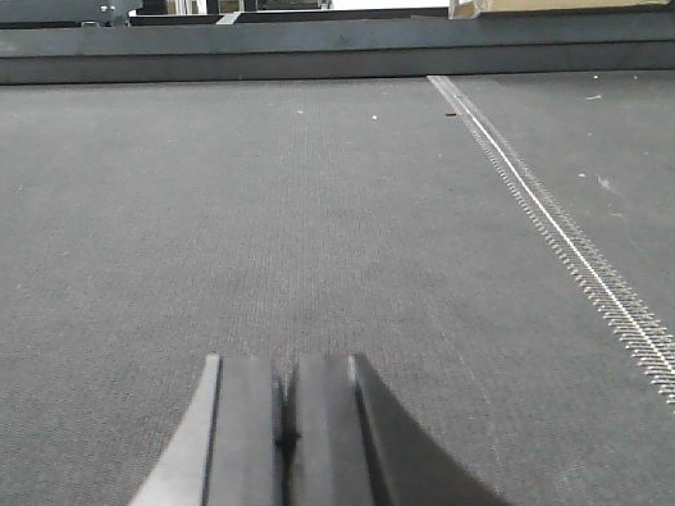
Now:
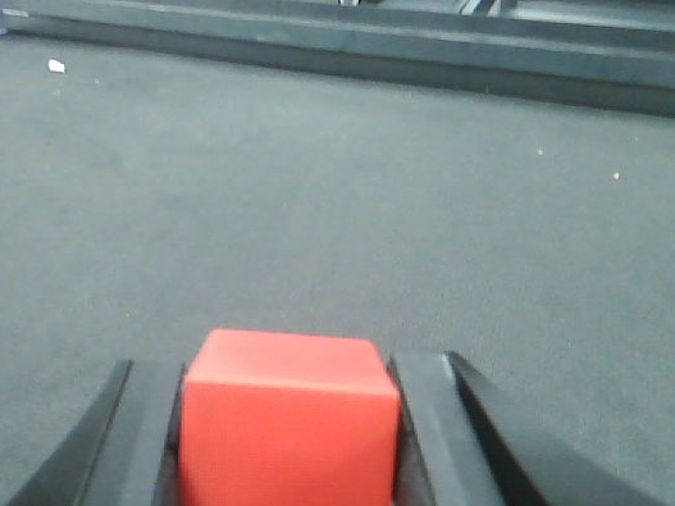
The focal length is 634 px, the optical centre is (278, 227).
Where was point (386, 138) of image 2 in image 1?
[140, 121]
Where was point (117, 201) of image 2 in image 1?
out of view
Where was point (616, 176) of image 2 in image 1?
[375, 117]
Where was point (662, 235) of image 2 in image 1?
[427, 150]
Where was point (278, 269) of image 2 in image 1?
[11, 244]
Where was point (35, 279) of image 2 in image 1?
out of view
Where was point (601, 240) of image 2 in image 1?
[373, 162]
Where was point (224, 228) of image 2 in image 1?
out of view
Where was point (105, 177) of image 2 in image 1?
out of view
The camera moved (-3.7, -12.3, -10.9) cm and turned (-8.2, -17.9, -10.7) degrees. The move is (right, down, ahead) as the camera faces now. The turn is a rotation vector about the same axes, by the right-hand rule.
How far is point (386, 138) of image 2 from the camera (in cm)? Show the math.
Match in image 1: (140, 121)
Lens distortion: small
Corrected for the turn = (140, 121) rotated by (8.2, 17.9, 10.7) degrees = (370, 21)
Disparity in y = 21 − 138 = -117 px
Pixels from centre = 21 − 227 = -206 px
Depth = (focal length × move down − pixels from centre × move ahead) ÷ disparity = (634 × (-12.3) − (-206) × (-10.9)) ÷ (-117) = (-7798.2 − 2245.4) ÷ (-117) = -10043.6 ÷ (-117) = 85.8 cm
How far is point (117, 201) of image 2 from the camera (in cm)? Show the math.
Match in image 1: out of view, so can't triangulate
Depth ≈ 73.7 cm
